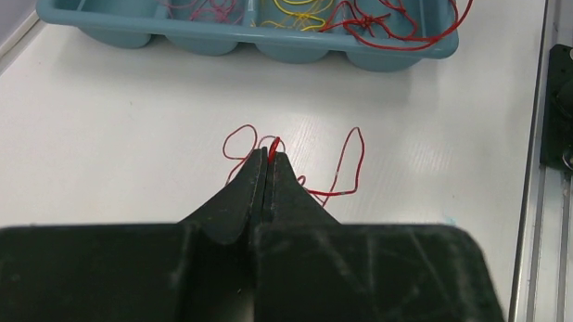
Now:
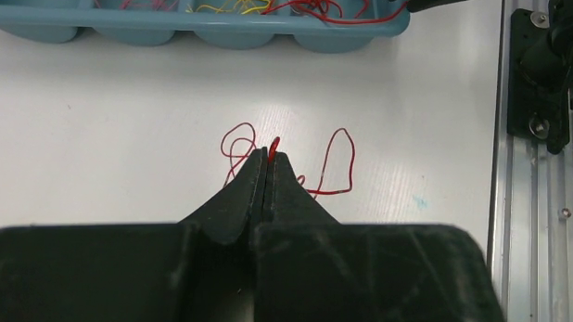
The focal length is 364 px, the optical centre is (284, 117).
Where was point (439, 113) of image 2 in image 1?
[478, 135]
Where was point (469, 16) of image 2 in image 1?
[512, 45]
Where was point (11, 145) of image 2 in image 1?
[86, 134]
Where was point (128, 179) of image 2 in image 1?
[186, 173]
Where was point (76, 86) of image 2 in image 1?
[144, 86]
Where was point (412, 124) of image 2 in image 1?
[451, 144]
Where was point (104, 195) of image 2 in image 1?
[164, 185]
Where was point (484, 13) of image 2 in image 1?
[527, 43]
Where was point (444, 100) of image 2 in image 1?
[484, 123]
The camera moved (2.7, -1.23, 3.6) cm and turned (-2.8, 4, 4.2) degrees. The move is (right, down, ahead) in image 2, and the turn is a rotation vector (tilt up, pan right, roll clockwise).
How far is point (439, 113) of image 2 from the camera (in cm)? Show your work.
Match in image 1: (478, 135)
Lens distortion: small
Without the rotation = (478, 135) rotated by (2.8, -4, -4.2) degrees = (447, 104)
Shift in y = 104 - 113 = -9 px, too small to triangulate
Depth ≈ 44.7 cm
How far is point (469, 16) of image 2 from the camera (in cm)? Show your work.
Match in image 1: (512, 45)
Lens distortion: small
Without the rotation = (512, 45) rotated by (2.8, -4, -4.2) degrees = (474, 14)
Shift in x = 474 - 469 = 5 px, too small to triangulate
Depth ≈ 51.2 cm
